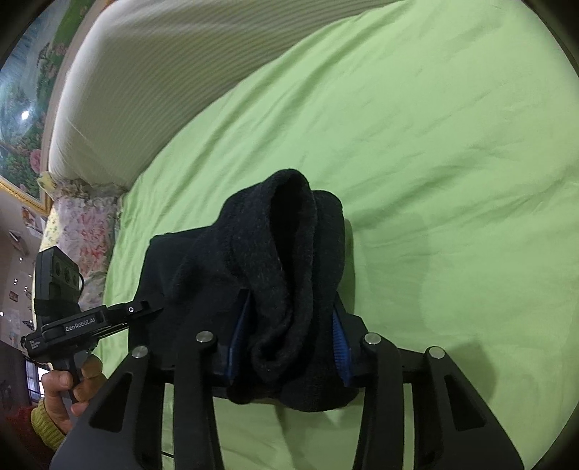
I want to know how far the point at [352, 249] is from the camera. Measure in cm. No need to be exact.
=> 15 cm.
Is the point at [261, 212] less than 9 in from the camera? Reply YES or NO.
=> YES.
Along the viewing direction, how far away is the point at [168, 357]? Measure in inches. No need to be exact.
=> 3 in.
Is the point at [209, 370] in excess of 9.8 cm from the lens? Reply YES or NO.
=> NO.
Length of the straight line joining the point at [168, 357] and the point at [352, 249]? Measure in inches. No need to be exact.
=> 5 in.
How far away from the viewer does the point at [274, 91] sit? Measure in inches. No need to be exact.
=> 10 in.
